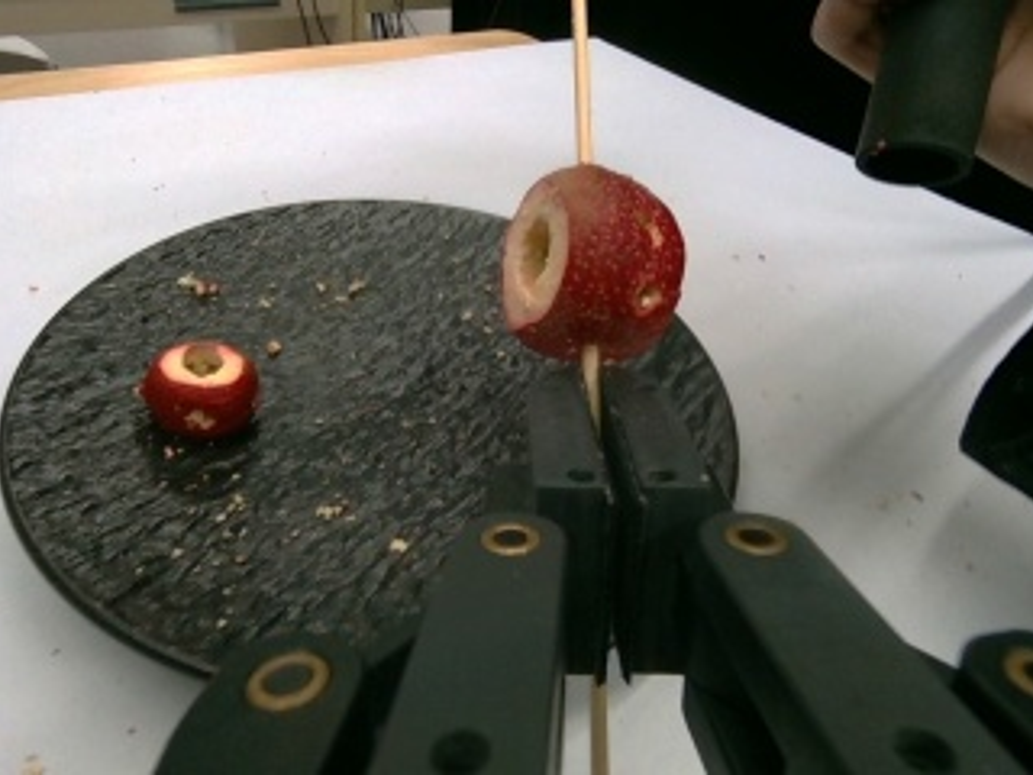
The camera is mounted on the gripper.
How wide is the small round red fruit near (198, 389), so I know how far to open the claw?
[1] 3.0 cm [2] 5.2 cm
[1] 3.0 cm

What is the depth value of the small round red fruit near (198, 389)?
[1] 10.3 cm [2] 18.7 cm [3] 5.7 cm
[2] 18.7 cm

